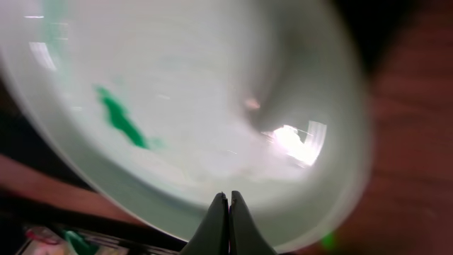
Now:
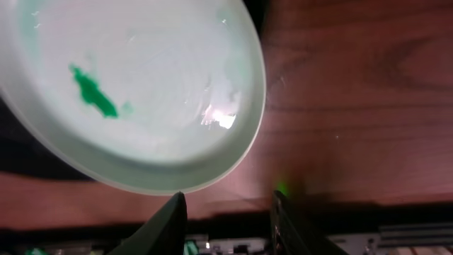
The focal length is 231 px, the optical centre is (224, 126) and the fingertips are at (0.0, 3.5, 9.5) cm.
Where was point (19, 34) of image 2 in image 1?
[46, 45]
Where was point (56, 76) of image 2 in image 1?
[82, 95]
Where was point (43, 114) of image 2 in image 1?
[67, 126]
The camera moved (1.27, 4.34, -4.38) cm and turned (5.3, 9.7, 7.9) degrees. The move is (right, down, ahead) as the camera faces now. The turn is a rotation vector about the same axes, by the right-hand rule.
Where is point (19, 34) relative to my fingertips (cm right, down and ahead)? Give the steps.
Same point in image 1: (46, 45)
Lens distortion: small
Corrected for the turn = (46, 45) rotated by (-5.3, -9.7, -7.9) degrees = (-30, 88)
Shift in y = 88 − 34 = 54 px
Pixels from centre = 88 − 126 = -38 px
Depth = (focal length × move down − pixels from centre × move ahead) ÷ shift = (231 × 4.34 − (-38) × (-4.38)) ÷ 54 = (1002.54 − 166.44) ÷ 54 = 836.1 ÷ 54 = 15.5 cm
Right of the camera ≈ -14.0 cm
Down from the camera ≈ -6.2 cm
From the fingertips = (right, down, depth) − fingertips = (-14.0, -6.2, 15.5) − (0.0, 3.5, 9.5) = (-14.0, -9.7, 6.0) cm
Between the fingers? no
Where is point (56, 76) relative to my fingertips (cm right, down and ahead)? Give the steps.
Same point in image 1: (82, 95)
Lens distortion: small
Corrected for the turn = (82, 95) rotated by (-5.3, -9.7, -7.9) degrees = (20, 139)
Shift in y = 139 − 76 = 63 px
Pixels from centre = 139 − 126 = 13 px
Depth = (focal length × move down − pixels from centre × move ahead) ÷ shift = (231 × 4.34 − 13 × (-4.38)) ÷ 63 = (1002.54 − (-56.94)) ÷ 63 = 1059.48 ÷ 63 = 16.8 cm
Right of the camera ≈ -12.4 cm
Down from the camera ≈ -3.7 cm
From the fingertips = (right, down, depth) − fingertips = (-12.4, -3.7, 16.8) − (0.0, 3.5, 9.5) = (-12.4, -7.2, 7.3) cm
Between the fingers? no
